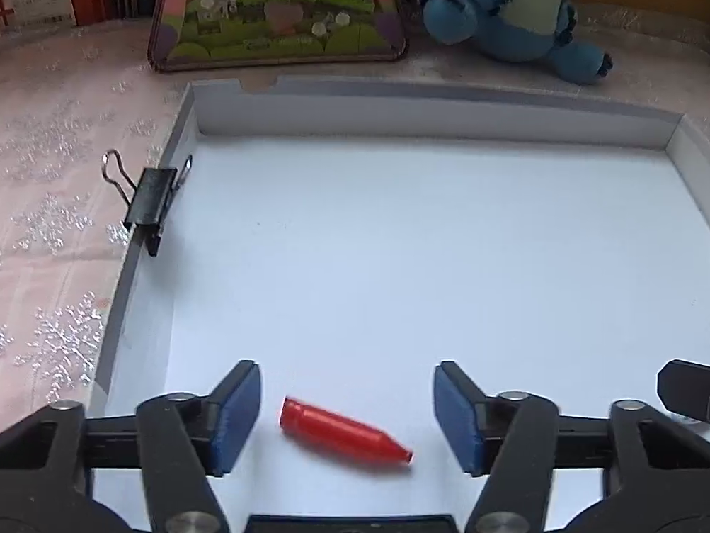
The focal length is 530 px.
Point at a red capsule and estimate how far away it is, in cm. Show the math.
Position in the image: (336, 433)
Opposite edges: (281, 413), (411, 460)
Size in the image = sqrt((411 - 281)^2 + (460 - 413)^2) = 138 px
Actual size: about 4.6 cm
Distance = focal length * actual size / size in the image = 530 * 4.6 / 138 = 17.7 cm
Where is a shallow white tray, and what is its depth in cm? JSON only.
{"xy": [355, 237], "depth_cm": 23.5}
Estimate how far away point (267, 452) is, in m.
0.17
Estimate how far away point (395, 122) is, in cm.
28.3
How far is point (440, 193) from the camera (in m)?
0.26
